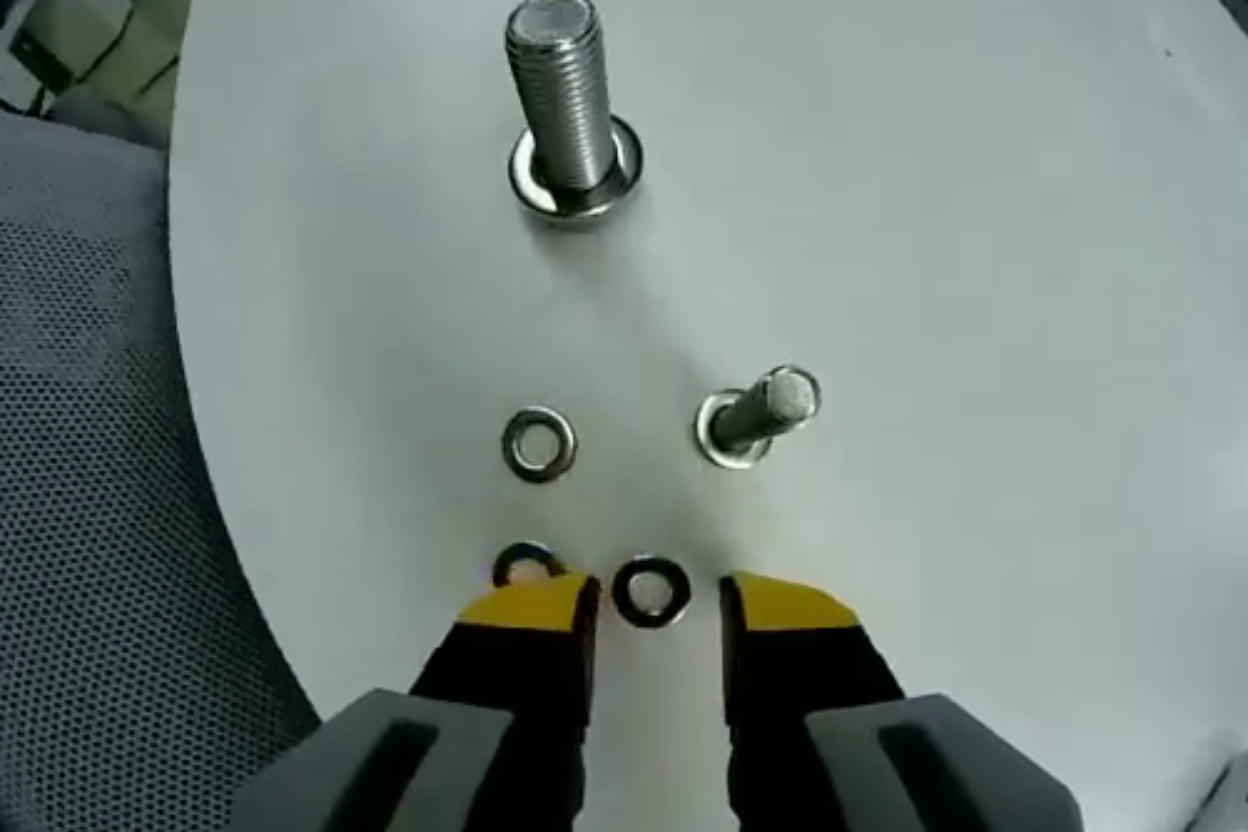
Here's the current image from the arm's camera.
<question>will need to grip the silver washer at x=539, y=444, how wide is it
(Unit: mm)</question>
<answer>20</answer>
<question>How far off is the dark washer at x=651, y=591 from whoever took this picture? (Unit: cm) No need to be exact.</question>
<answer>12</answer>
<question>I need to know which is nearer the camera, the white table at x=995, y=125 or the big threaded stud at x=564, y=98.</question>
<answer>big threaded stud</answer>
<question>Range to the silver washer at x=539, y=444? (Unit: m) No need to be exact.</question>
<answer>0.13</answer>
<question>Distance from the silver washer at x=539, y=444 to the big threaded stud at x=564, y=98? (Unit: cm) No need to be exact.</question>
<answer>8</answer>
